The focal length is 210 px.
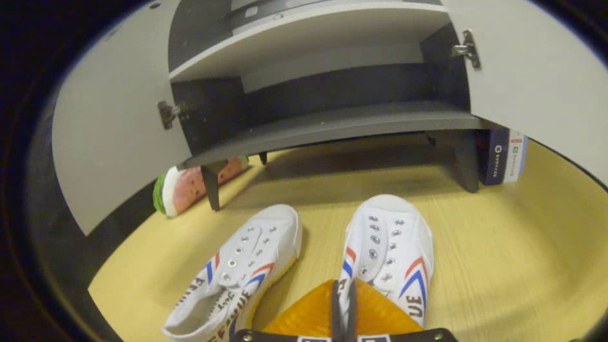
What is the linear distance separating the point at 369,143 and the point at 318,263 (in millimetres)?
428

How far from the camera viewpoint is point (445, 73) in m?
0.29

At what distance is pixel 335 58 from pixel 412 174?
1.246 feet

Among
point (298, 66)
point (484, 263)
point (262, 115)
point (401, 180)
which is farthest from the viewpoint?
point (262, 115)

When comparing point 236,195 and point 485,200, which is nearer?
point 485,200

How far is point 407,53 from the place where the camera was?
399 mm

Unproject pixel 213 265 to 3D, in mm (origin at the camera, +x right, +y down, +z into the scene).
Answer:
(-92, 98, 166)

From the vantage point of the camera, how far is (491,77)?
0.412 feet

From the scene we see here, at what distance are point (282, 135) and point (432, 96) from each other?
0.41 m

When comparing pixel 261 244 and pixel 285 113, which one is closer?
pixel 261 244

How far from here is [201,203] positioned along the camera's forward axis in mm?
454

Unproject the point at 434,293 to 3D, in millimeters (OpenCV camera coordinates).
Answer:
(109, 119, 120)

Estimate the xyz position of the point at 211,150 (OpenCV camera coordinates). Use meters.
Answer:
(-0.173, -0.048, 0.356)

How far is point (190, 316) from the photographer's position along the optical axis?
0.364ft

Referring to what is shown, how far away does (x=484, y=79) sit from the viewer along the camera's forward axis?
140mm

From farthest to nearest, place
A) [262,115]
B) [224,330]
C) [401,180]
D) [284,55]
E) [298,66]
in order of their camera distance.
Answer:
[262,115], [298,66], [284,55], [401,180], [224,330]

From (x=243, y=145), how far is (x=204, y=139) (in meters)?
0.15

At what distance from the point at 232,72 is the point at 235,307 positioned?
0.53 m

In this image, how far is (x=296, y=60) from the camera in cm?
47.5

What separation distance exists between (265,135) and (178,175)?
244 millimetres

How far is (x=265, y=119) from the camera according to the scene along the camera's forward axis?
22.31 inches

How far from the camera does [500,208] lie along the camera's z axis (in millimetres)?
180

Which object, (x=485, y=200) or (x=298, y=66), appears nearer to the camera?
(x=485, y=200)
